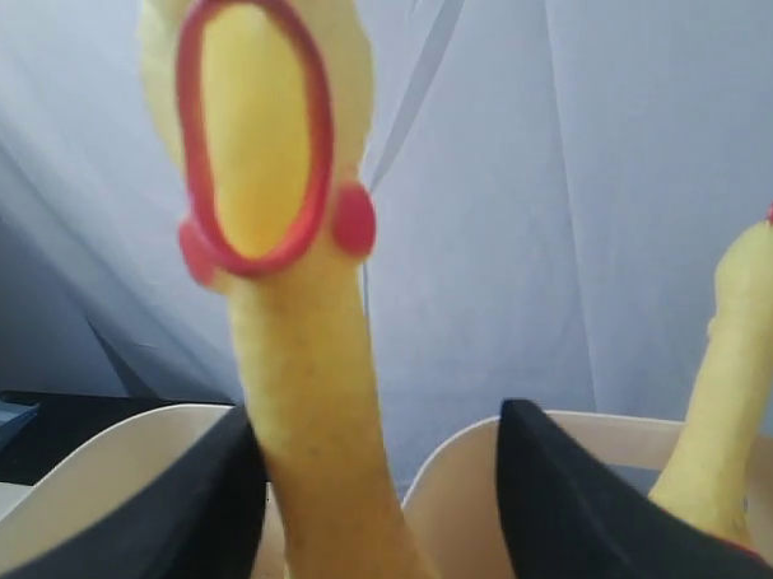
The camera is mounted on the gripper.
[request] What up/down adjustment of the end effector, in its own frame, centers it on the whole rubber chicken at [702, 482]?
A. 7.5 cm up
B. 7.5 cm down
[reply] B. 7.5 cm down
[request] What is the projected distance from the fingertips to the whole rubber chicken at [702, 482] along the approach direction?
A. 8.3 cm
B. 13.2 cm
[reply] A. 8.3 cm
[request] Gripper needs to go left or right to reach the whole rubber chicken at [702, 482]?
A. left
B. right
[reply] B. right
